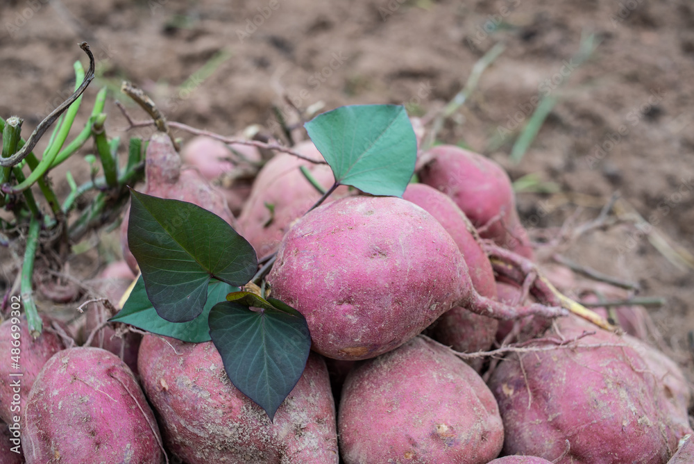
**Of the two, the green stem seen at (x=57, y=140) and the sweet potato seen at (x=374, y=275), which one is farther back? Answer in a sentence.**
That would be the green stem.

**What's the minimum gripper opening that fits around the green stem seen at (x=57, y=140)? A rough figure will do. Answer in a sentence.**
I'd say 7 millimetres.

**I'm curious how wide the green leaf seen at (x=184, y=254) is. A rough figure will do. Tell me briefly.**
Probably around 74 millimetres.

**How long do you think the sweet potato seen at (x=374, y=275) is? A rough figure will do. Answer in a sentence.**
It's 167 millimetres long.

